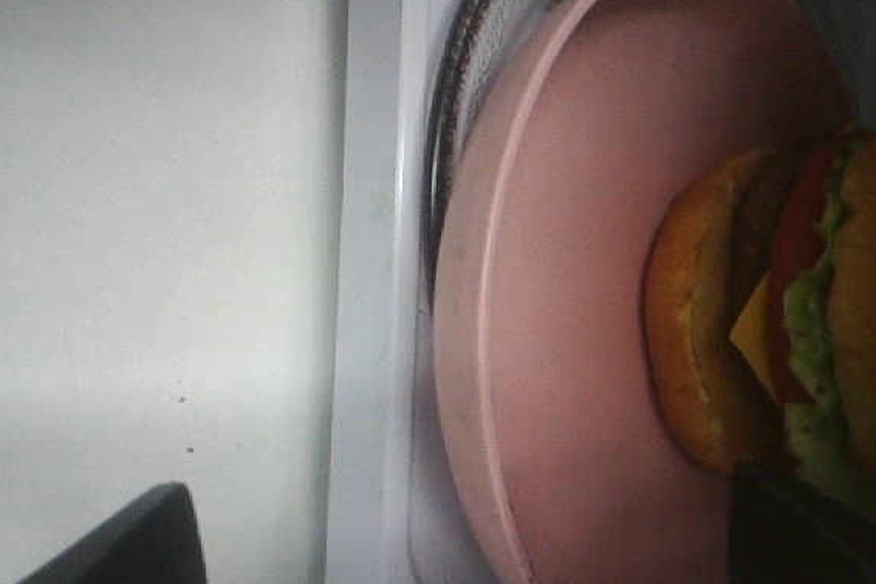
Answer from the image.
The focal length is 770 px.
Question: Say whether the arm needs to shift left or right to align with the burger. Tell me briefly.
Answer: Going by the photo, right.

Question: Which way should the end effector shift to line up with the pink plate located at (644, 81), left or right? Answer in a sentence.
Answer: That's right.

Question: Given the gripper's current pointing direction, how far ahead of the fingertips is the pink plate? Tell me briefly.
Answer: 5.2 inches from the fingertips.

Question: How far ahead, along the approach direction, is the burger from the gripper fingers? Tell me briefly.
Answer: 3.0 inches along the approach axis.

